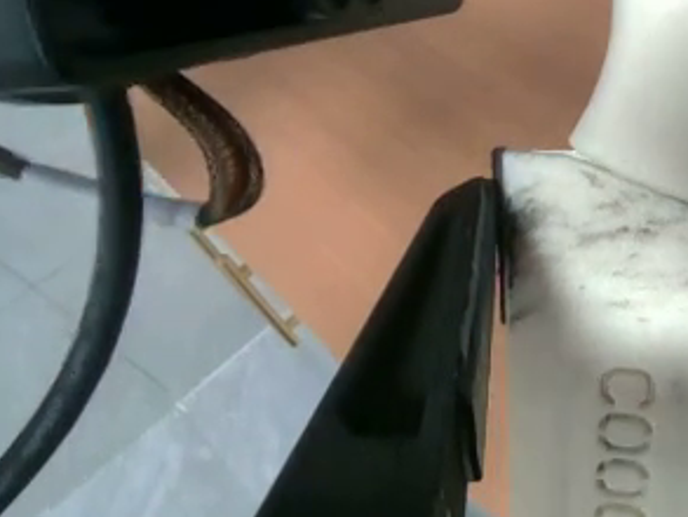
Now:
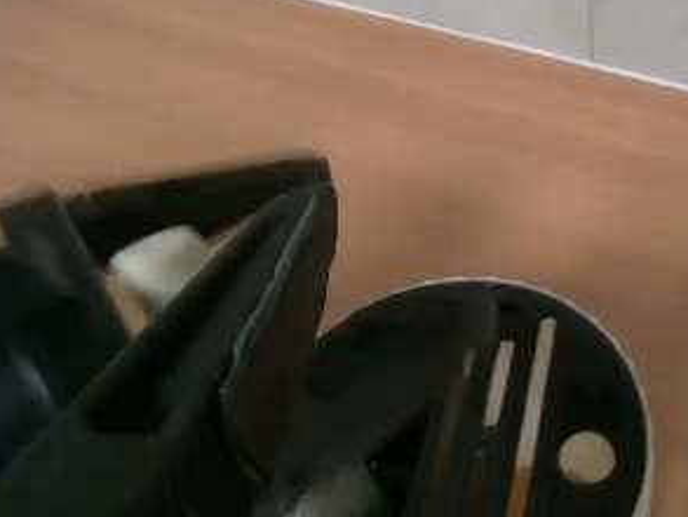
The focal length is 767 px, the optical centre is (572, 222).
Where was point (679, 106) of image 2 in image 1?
out of view
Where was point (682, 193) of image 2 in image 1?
out of view
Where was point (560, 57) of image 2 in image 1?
out of view
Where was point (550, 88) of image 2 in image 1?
out of view
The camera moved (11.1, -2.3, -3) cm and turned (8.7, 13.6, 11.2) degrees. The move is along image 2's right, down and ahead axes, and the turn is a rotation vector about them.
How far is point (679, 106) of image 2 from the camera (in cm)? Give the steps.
Same point in image 1: out of view, so can't triangulate
Depth ≈ 68.9 cm
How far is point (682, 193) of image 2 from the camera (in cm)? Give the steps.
Same point in image 1: out of view, so can't triangulate
Depth ≈ 61.6 cm
